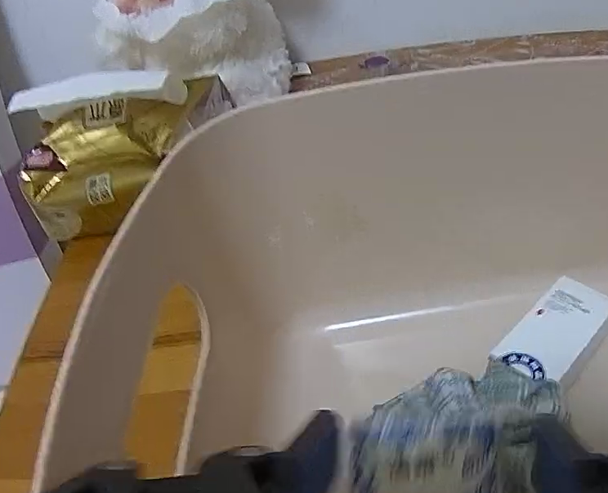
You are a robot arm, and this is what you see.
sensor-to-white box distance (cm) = 24
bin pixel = (568, 130)
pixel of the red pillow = Not in this picture
